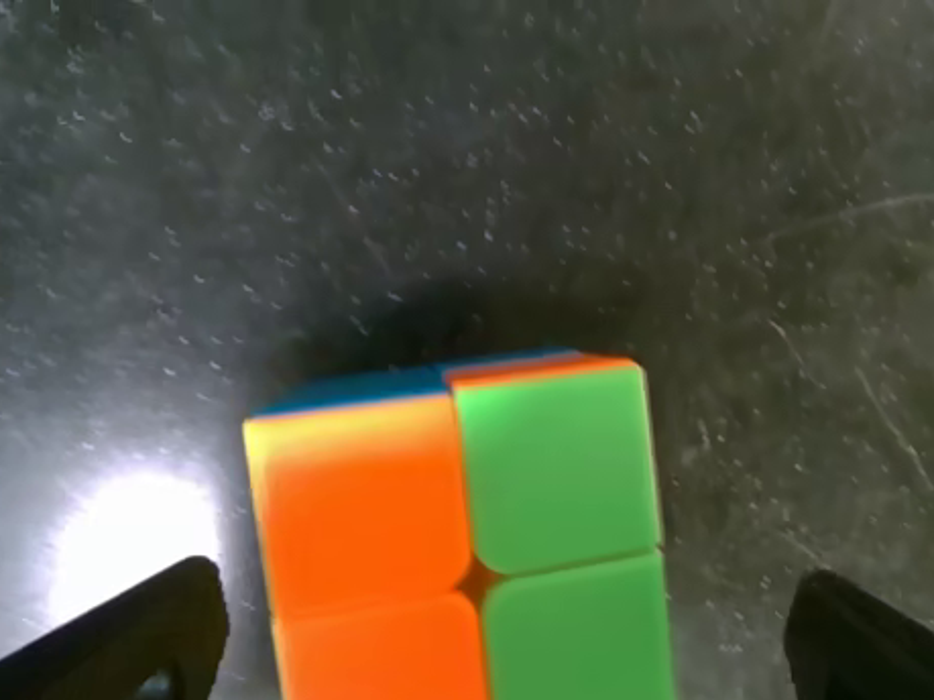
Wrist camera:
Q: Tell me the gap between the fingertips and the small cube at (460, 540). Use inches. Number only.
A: 0.5
